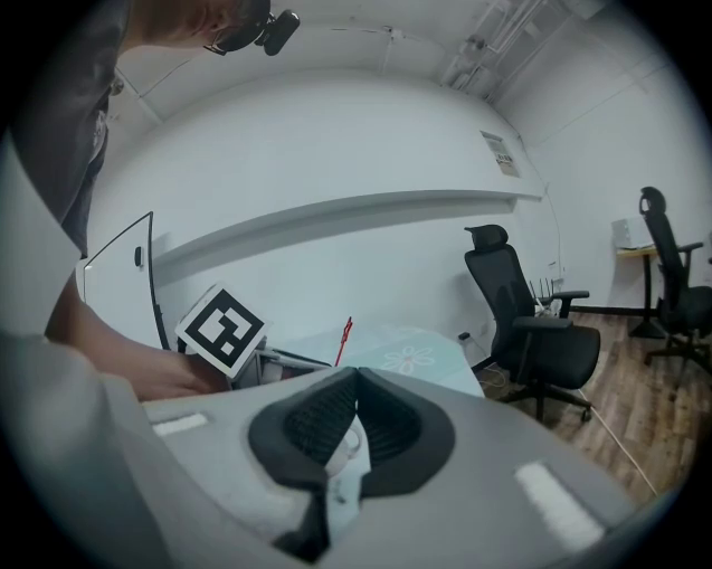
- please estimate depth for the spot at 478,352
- 1.197 meters
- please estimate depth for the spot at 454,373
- 0.331 meters
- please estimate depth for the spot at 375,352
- 0.573 meters
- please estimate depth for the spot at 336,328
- 1.038 meters
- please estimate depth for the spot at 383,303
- 1.085 meters
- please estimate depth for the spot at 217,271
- 0.940 meters
